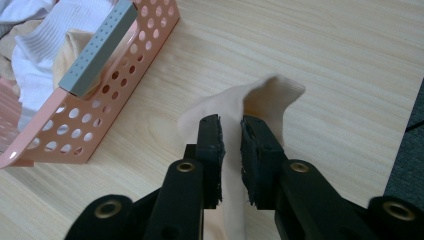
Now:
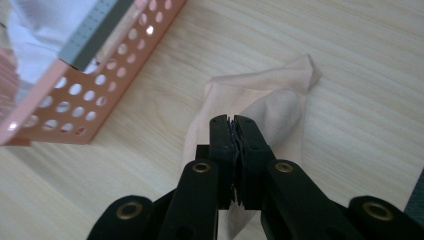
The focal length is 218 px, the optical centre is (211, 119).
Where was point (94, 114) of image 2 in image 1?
[91, 135]
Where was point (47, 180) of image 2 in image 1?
[47, 200]
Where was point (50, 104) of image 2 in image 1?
[51, 127]
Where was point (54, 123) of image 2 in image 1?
[54, 145]
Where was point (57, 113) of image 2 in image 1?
[57, 135]
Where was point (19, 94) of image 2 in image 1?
[22, 120]
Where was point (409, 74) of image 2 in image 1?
[372, 84]
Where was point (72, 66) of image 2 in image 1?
[71, 93]
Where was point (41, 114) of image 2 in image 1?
[43, 137]
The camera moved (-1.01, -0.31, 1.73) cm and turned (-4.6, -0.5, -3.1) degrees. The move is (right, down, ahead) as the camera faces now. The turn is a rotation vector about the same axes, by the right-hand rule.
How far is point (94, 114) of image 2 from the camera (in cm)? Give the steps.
Match in image 1: (91, 135)
Lens distortion: small
With the camera's turn undone = (91, 135) rotated by (4.6, 0.5, 3.1) degrees = (93, 111)
Shift in y = 111 − 114 = -3 px, too small to triangulate
Estimated depth ≈ 18.5 cm
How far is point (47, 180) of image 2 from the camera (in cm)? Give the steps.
Match in image 1: (47, 200)
Lens distortion: small
With the camera's turn undone = (47, 200) rotated by (4.6, 0.5, 3.1) degrees = (50, 172)
Shift in y = 172 − 180 = -8 px, too small to triangulate
Estimated depth ≈ 20.0 cm
